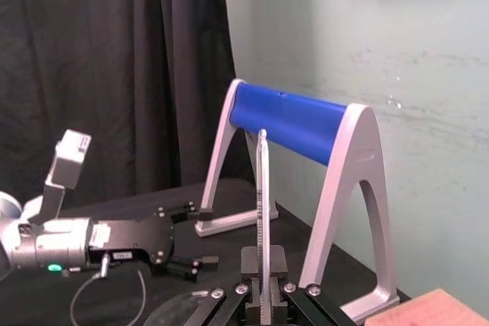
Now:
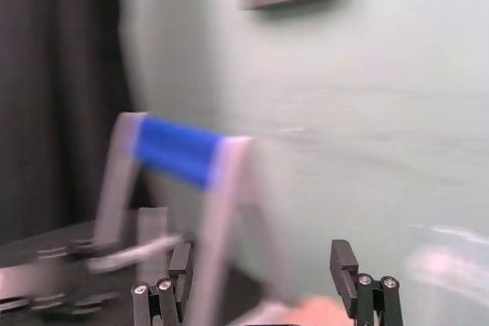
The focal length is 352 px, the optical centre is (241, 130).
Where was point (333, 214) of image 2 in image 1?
[444, 201]
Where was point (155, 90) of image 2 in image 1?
[249, 63]
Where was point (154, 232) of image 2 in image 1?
[249, 202]
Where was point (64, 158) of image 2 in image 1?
[164, 126]
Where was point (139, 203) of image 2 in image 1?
[230, 174]
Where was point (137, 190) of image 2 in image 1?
[229, 161]
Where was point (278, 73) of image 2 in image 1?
[387, 42]
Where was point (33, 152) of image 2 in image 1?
[138, 119]
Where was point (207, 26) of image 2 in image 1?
out of view
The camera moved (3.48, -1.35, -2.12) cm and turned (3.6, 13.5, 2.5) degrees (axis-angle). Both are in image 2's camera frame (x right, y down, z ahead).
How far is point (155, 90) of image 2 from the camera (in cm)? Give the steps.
Match in image 1: (249, 63)
Lens distortion: small
Corrected for the turn = (249, 63) rotated by (-3.6, -13.5, -2.5) degrees = (163, 86)
Parallax in x = 163 - 155 = 8 px, too small to triangulate
Depth: about 135.7 cm
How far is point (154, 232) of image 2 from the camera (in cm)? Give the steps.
Match in image 1: (249, 202)
Lens distortion: small
Corrected for the turn = (249, 202) rotated by (-3.6, -13.5, -2.5) degrees = (168, 229)
Parallax in x = 168 - 154 = 14 px
Pixels from centre = 168 - 241 = -73 px
Depth = (focal length * move right - pixels from centre * move ahead) / parallax = (352 * 3.48 - (-73) * (-2.12)) / 14 = (1224.96 - 154.76) / 14 = 1070.2 / 14 = 76.4 cm
